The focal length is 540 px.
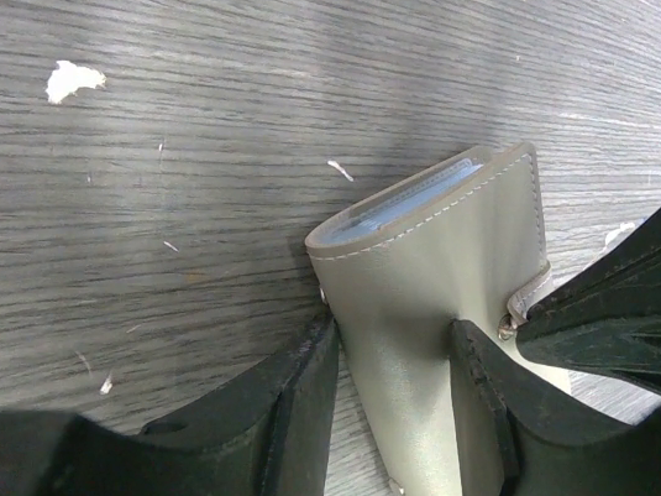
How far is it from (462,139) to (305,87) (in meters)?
0.060

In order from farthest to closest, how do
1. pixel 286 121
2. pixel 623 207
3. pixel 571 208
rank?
pixel 623 207 > pixel 571 208 > pixel 286 121

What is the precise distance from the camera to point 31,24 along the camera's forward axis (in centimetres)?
10.4

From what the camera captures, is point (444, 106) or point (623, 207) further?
point (623, 207)

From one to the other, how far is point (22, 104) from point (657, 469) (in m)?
0.114

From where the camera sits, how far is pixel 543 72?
189 mm

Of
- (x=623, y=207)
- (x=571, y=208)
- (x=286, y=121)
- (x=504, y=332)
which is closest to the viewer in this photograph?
(x=286, y=121)

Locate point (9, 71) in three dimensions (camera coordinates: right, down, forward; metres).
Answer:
(-0.056, -0.031, 0.103)

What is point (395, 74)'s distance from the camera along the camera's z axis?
152 mm

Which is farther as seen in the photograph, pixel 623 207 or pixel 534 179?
pixel 623 207

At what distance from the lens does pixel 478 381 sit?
93mm

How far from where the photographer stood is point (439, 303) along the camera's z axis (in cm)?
14.1

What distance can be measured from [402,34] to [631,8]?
0.135 meters

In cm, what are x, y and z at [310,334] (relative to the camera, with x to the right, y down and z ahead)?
(-0.4, 2.1, 12.8)

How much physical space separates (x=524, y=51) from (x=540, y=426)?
0.496ft

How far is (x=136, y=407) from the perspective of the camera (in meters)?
0.126

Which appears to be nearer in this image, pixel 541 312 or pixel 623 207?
pixel 541 312

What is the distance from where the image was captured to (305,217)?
14.3cm

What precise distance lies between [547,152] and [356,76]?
0.311 ft

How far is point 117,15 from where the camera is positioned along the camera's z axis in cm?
11.1

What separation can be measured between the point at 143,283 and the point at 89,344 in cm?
1.6

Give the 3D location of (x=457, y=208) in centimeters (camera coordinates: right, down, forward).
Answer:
(3.3, -1.0, 13.6)

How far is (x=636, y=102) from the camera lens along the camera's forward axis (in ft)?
0.763
